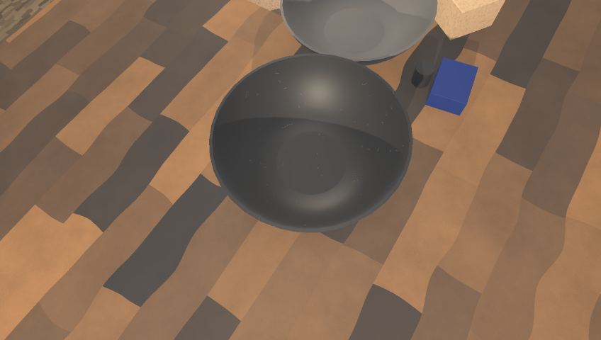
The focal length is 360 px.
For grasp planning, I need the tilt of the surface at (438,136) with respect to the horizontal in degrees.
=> 0°
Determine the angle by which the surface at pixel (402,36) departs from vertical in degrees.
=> 49°
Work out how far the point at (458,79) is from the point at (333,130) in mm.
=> 152 mm
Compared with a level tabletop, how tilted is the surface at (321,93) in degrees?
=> 51°
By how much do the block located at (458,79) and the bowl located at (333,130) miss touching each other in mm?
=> 68 mm
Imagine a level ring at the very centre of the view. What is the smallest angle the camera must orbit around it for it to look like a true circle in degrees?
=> 24°
